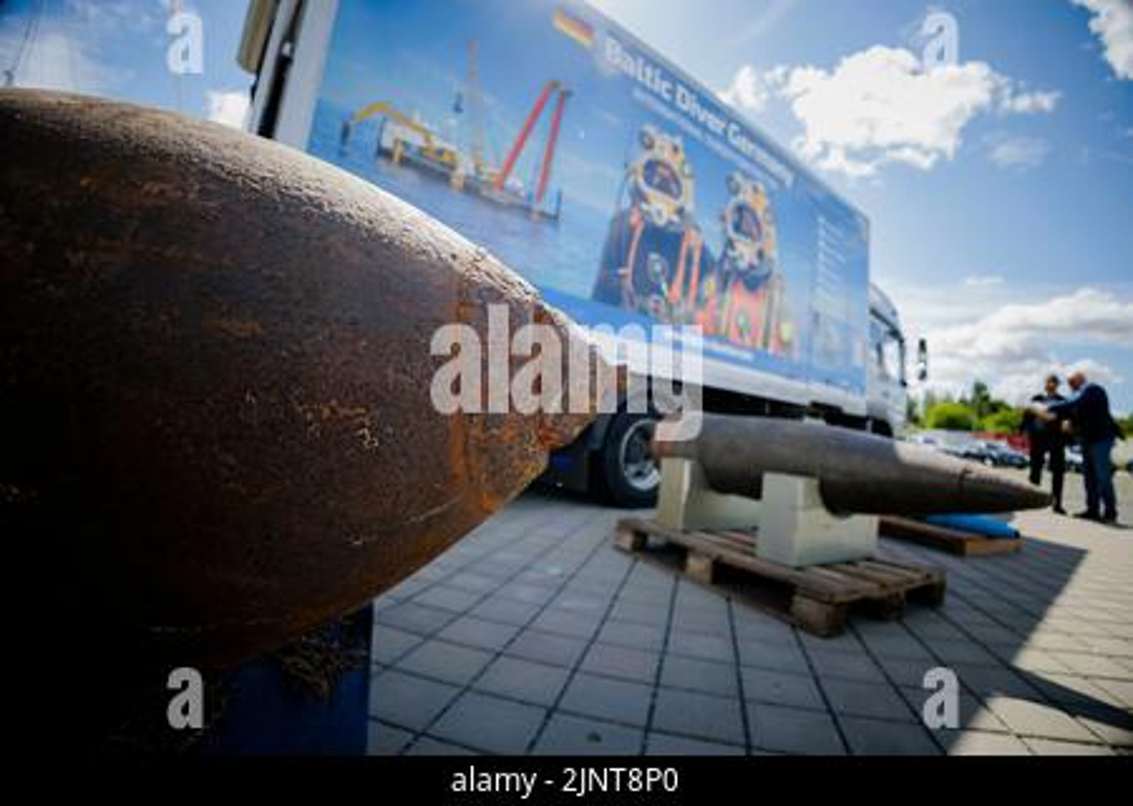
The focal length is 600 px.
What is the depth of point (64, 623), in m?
0.640
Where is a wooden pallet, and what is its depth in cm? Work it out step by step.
Pixel: (786, 583)
Endpoints: (615, 542), (940, 603)
Size in pixels = √((940 − 615)² + (603 − 542)²) = 331 px
Real size ≈ 118.3 cm
Distance = focal length × real size / size in pixels = 600 × 118.3 / 331 = 214.4 cm
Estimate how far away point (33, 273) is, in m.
0.619
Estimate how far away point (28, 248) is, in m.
0.623
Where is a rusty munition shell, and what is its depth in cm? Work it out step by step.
Pixel: (839, 464)
Endpoints: (658, 434), (1046, 499)
Size in pixels = √((1046 − 658)² + (499 − 434)²) = 393 px
Real size ≈ 133.8 cm
Distance = focal length × real size / size in pixels = 600 × 133.8 / 393 = 204.3 cm
